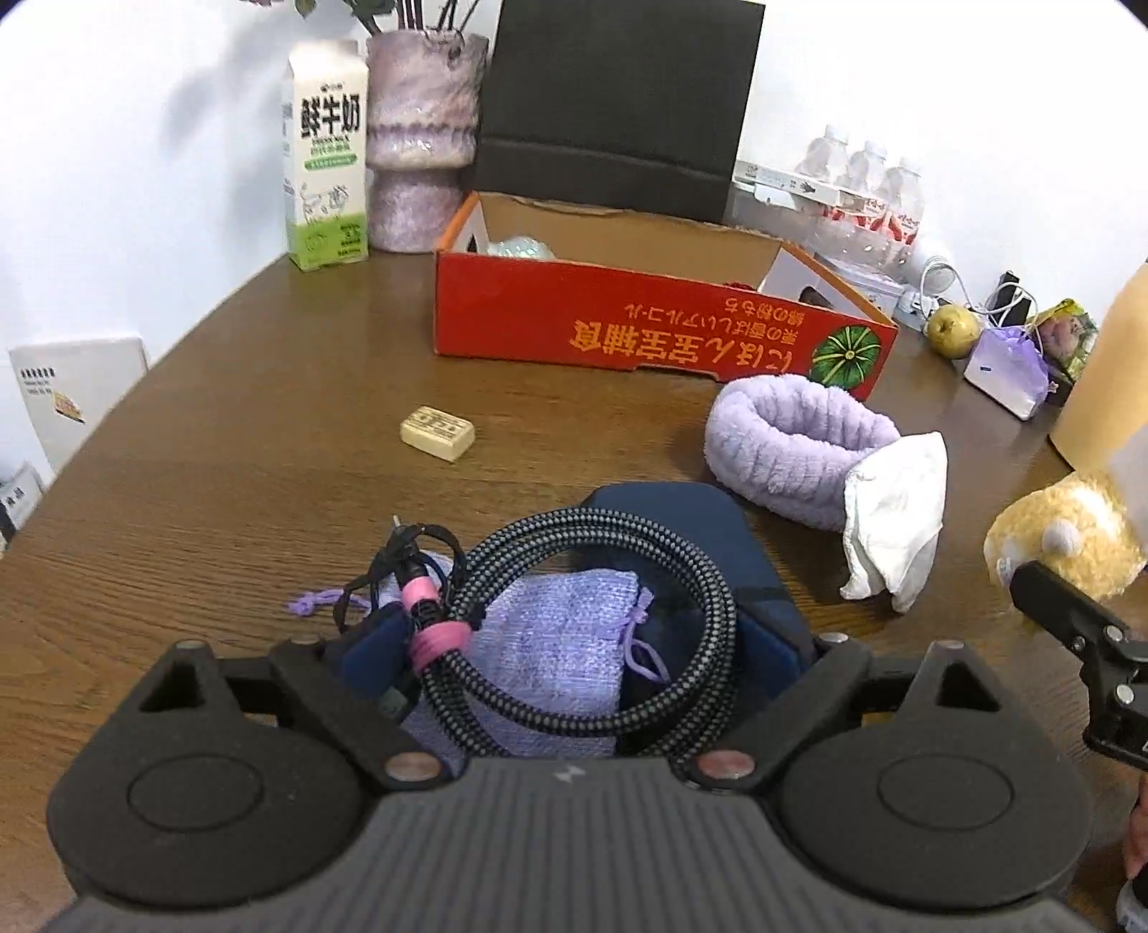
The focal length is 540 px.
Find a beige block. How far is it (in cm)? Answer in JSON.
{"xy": [438, 433], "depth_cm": 25.3}
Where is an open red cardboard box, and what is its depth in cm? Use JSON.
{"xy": [646, 331], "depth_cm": 32.6}
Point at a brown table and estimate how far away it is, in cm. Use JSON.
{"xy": [216, 467], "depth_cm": 22.6}
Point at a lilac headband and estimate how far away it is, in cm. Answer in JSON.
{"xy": [790, 438], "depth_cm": 22.0}
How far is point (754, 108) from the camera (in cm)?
50.1
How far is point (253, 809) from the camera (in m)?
0.043
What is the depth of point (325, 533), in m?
0.207
